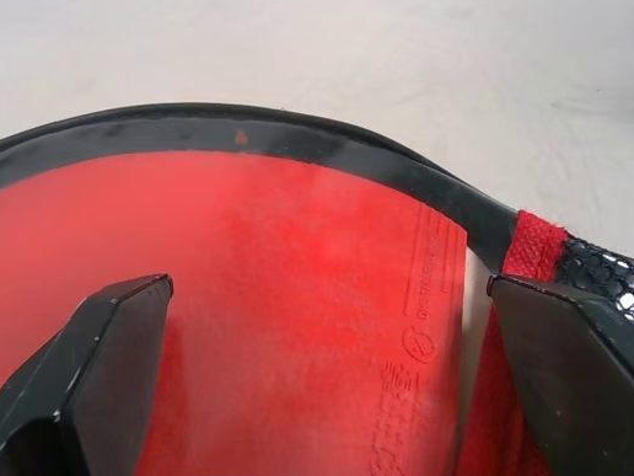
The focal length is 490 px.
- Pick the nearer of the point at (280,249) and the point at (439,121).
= point at (280,249)
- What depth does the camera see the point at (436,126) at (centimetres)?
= 16.5
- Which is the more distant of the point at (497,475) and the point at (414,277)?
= point at (414,277)
